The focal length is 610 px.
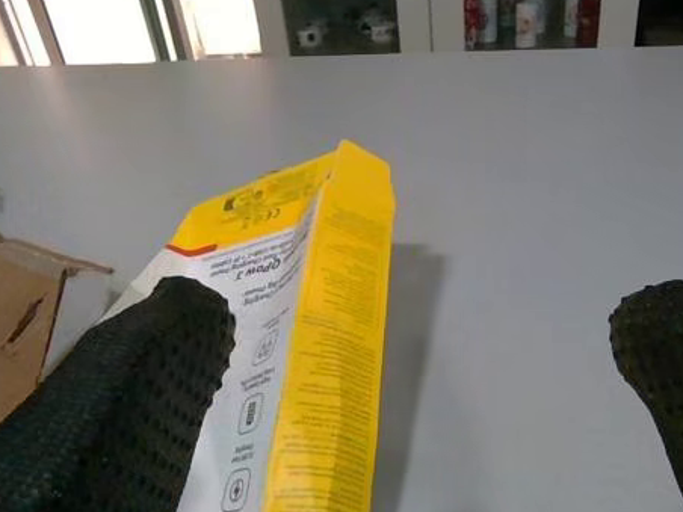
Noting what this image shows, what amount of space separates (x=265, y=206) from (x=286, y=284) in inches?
2.45

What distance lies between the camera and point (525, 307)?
0.836ft

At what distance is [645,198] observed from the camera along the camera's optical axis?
31.9 centimetres

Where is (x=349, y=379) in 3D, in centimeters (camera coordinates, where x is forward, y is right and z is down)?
(19.4, 0.2, 3.9)

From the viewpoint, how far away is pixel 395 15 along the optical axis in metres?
1.104

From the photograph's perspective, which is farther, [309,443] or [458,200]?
[458,200]

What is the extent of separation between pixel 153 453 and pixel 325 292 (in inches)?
5.43

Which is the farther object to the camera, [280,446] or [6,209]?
[6,209]

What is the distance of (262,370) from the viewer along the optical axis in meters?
0.205

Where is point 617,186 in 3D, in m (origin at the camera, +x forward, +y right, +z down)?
(0.335, 0.155, -0.039)

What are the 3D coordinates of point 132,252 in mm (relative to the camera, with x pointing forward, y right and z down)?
(349, -116, -2)

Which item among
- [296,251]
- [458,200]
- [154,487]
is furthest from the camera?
[458,200]

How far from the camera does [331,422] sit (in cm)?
18.2

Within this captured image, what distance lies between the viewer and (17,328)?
283 mm

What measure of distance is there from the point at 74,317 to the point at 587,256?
222 millimetres

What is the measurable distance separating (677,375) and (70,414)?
0.078 meters

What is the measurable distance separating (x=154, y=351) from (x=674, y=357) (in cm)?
7.1

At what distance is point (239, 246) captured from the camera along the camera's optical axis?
273 mm

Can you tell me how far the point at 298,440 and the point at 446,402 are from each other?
6.3 cm

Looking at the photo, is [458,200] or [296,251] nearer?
[296,251]

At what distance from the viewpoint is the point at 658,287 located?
9.2 cm

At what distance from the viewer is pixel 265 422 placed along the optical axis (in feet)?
0.621

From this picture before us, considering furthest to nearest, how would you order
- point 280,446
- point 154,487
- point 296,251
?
1. point 296,251
2. point 280,446
3. point 154,487
